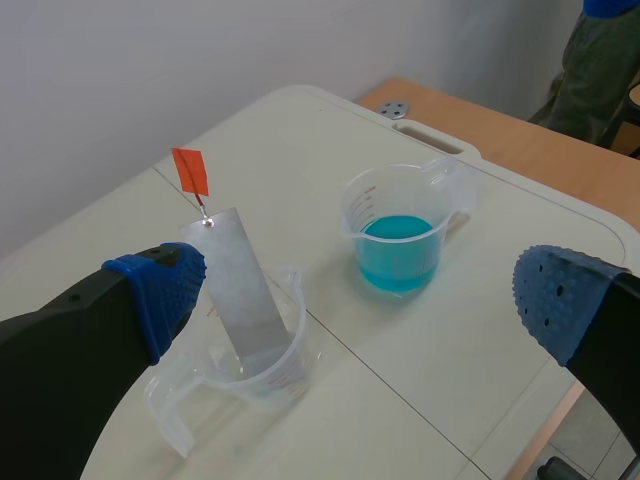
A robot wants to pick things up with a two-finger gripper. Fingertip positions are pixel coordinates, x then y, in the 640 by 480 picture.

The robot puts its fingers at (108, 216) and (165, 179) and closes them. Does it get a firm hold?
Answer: No

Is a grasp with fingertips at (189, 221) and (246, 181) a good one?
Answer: No

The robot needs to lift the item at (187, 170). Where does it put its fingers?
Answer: [[169, 188], [227, 181]]

